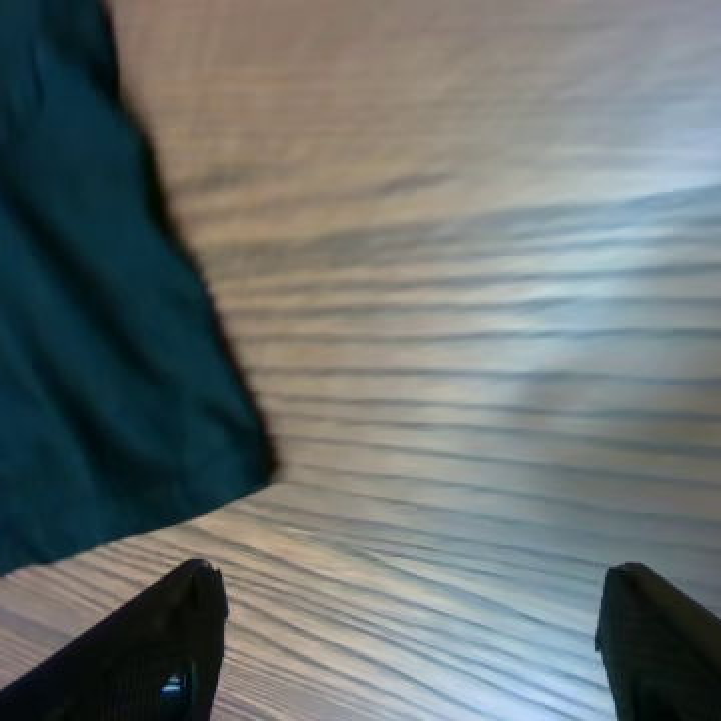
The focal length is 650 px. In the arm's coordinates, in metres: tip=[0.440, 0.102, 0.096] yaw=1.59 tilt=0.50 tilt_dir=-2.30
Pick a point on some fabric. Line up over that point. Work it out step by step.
Fabric: at (1, 333)
Spot straight below the gripper: (539, 449)
Error right in the image ≈ -0.217 m
Error up in the image ≈ 0.027 m
Image right, in the arm's axes = (cos(yaw), sin(yaw)) = (cos(1.59), sin(1.59)) = (-0.019, 1.000)
Image up, in the arm's axes = (-sin(yaw), cos(yaw)) = (-1.000, -0.019)
Move = error right · image right + error up · image up = -0.217 · (-0.019, 1.000) + 0.027 · (-1.000, -0.019) = (-0.023, -0.218) m
Target = tip + move = (0.440, 0.102) + (-0.023, -0.218) = (0.417, -0.116) m
Distance to move = √((-0.023)² + (-0.218)²) = 0.219 m
Lined up already (within 0.02 m)? 0.219 ≥ 0.02, so no
